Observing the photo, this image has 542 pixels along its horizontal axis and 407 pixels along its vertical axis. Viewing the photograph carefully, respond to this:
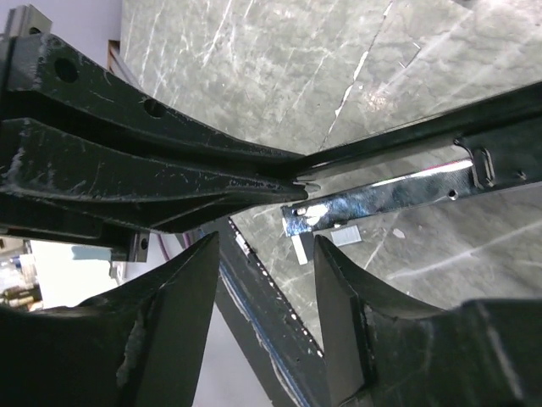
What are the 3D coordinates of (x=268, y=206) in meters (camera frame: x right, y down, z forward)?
(-0.008, 0.004, 0.313)

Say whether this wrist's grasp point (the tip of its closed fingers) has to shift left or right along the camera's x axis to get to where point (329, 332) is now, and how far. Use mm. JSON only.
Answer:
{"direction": "right", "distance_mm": 21}

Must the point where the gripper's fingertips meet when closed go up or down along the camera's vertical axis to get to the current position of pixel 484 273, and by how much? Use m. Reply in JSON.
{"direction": "down", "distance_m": 0.019}

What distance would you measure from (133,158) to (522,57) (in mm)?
173

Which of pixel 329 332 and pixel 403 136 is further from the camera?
pixel 403 136

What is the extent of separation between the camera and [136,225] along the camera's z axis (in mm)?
157

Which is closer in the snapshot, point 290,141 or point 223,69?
point 290,141

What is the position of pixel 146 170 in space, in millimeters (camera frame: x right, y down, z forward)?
(-50, -12, 128)

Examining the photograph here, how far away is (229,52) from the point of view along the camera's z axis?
326mm

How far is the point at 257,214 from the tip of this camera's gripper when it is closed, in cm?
18.1

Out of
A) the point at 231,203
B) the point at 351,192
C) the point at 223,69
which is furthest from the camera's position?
the point at 223,69

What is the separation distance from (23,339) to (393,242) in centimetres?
20.3

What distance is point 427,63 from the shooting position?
0.181 meters

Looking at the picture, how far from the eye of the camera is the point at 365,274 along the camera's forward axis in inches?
3.84

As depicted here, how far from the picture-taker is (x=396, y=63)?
0.195 metres

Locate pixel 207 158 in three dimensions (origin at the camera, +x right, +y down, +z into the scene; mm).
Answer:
(-30, -19, 147)

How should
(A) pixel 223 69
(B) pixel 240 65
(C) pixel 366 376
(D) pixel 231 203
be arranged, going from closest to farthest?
(C) pixel 366 376 < (D) pixel 231 203 < (B) pixel 240 65 < (A) pixel 223 69

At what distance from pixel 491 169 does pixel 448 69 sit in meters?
0.084

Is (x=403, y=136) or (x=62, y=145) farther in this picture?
(x=403, y=136)

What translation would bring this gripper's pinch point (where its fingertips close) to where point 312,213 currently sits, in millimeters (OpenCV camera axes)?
(23, -13, 16)

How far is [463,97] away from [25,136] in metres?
0.187

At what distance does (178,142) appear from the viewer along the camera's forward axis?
0.136 m

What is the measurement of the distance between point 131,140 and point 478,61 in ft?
0.541

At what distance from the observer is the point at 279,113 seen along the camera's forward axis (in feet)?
0.927

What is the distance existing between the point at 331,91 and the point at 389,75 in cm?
4.6

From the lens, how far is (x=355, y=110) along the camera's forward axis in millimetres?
222

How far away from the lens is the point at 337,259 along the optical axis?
110mm
